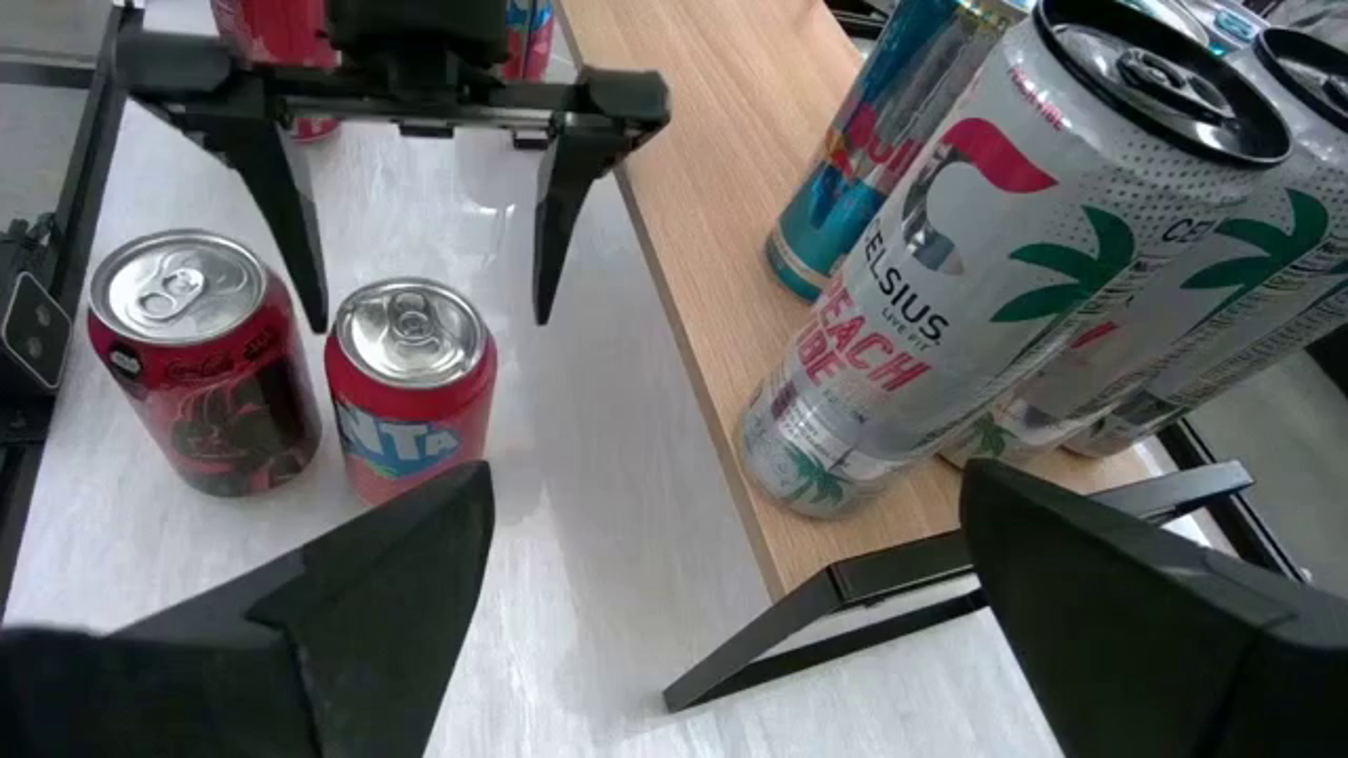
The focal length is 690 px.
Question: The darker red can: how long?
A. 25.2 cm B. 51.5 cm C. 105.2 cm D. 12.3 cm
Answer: D. 12.3 cm

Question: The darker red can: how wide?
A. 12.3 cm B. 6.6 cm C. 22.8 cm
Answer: B. 6.6 cm

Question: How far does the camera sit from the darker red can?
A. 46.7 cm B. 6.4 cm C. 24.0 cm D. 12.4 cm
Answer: C. 24.0 cm

